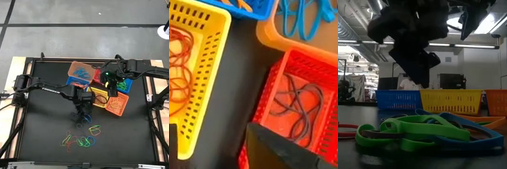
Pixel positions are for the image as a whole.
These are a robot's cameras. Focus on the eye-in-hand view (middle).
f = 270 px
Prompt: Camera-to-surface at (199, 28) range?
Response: 306 mm

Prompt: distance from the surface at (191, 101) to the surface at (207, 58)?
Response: 52 mm

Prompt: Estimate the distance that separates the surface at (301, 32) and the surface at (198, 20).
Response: 132 mm

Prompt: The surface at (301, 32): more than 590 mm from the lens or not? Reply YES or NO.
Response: NO

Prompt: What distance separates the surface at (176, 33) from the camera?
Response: 305 mm

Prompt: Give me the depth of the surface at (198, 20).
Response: 290 mm

